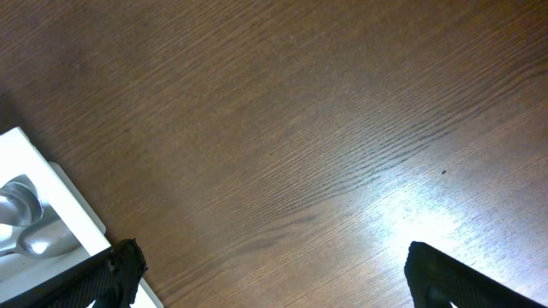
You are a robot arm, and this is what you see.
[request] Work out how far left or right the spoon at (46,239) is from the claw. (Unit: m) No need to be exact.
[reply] left 0.20 m
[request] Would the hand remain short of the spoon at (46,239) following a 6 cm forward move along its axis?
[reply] yes
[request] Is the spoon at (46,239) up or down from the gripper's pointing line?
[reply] down
